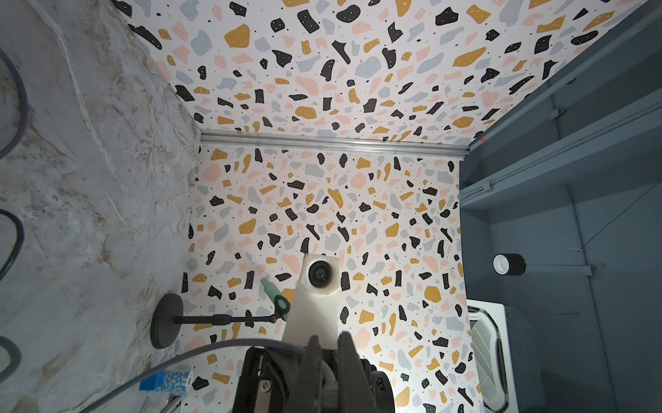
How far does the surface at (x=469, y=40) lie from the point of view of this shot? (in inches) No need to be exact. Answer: Looks like 19 inches.
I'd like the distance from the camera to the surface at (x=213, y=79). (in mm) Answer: 568 millimeters, roughly.
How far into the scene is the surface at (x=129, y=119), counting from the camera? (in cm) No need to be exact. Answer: The camera is 43 centimeters from the surface at (x=129, y=119).
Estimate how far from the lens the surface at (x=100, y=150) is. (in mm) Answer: The surface at (x=100, y=150) sits about 365 millimeters away.
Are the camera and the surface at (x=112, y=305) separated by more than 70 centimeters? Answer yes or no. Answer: no
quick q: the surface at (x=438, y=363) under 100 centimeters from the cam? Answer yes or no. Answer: yes
